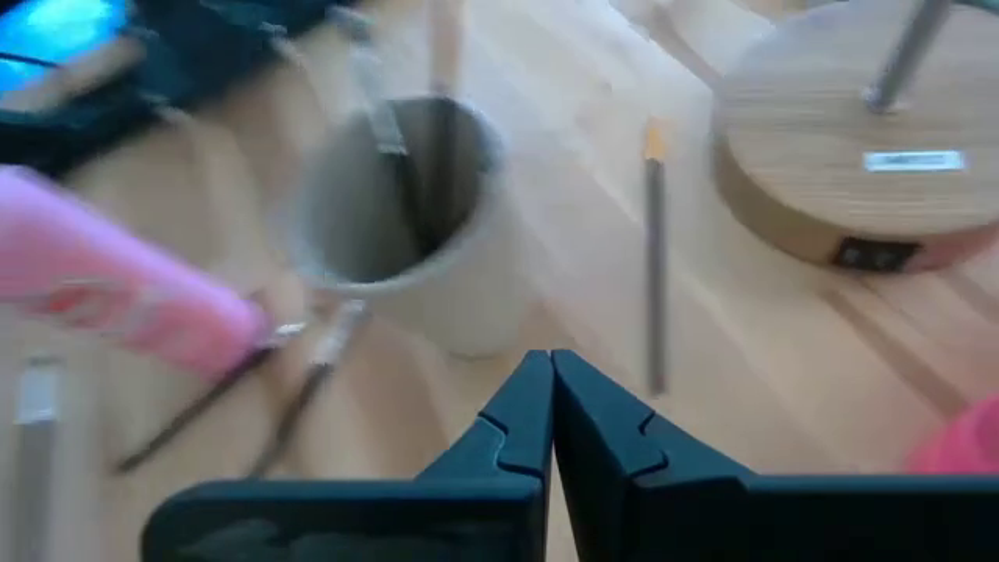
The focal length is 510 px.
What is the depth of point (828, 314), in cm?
22.5
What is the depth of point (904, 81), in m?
0.210
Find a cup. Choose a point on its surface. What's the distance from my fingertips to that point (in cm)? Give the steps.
Where the fingertips would meet: pixel (558, 367), depth ≈ 10.9 cm
Cup: pixel (453, 291), depth ≈ 17.4 cm
Forward = object depth - fingertip depth = 17.4 - 10.9 = 6.5 cm
Right of the fingertips ≈ -3.0 cm
Down from the fingertips ≈ -1.5 cm
Total distance = √(forward² + right² + down²) = √(6.5² + (-3.0)² + (-1.5)²) = 7.3 cm
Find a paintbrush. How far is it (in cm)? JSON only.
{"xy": [657, 345], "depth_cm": 23.7}
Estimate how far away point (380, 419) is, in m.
0.255
